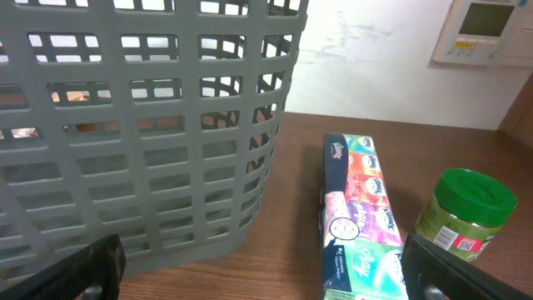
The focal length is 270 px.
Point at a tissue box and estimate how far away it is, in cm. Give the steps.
Location: (360, 234)
Opposite edges: (319, 218), (392, 215)
Apparent size = √((392 - 319)² + (218 - 215)²) = 73 px
Real size ≈ 7.1 cm
Distance = focal length · real size / apparent size = 270 · 7.1 / 73 = 26.3 cm
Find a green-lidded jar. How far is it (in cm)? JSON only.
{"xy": [469, 208], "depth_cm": 26.1}
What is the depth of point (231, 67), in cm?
15.3
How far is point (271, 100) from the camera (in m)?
0.18
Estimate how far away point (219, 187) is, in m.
0.21
